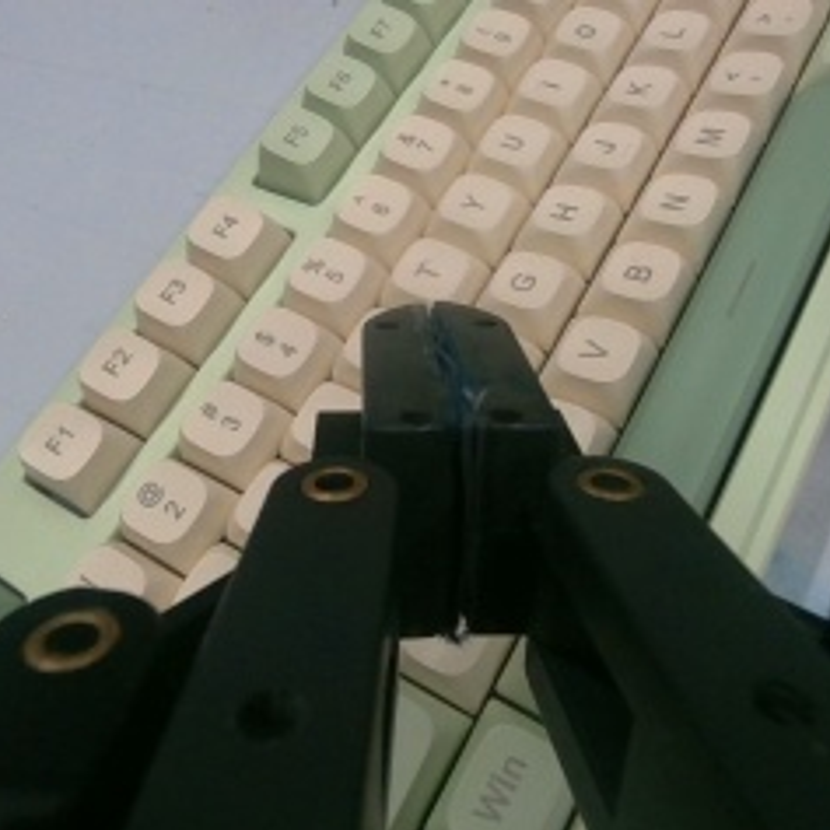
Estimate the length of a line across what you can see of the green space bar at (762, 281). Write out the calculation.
True span: about 1.7 cm
Endpoints: (713, 259), (799, 298)
Apparent span = sqrt((799 - 713)^2 + (298 - 259)^2) = 94 px
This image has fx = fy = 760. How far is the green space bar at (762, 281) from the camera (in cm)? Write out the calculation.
Distance = focal length * true span / apparent span = 760 * 1.7 / 94 = 13.7 cm
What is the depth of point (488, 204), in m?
0.16
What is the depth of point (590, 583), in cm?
6.9
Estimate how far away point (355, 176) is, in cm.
17.5
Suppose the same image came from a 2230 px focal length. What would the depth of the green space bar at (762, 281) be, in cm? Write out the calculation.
Distance = focal length * true span / apparent span = 2230 * 1.7 / 94 = 40.3 cm
